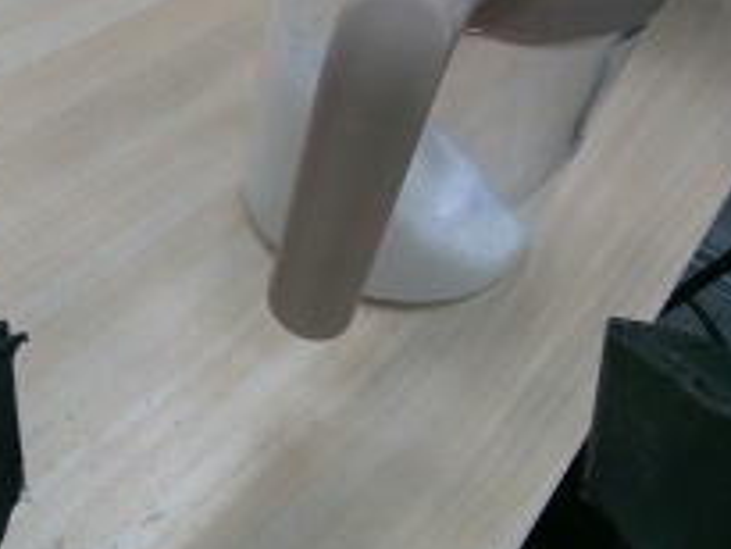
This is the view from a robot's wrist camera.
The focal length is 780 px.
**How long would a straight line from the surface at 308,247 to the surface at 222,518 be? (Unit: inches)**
They're about 2.2 in apart.

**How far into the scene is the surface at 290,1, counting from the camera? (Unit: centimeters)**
About 15.7 cm from the camera.

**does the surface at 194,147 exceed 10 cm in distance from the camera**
Yep.

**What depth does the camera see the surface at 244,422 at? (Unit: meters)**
About 0.164 m from the camera.

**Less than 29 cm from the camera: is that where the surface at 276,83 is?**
Yep.

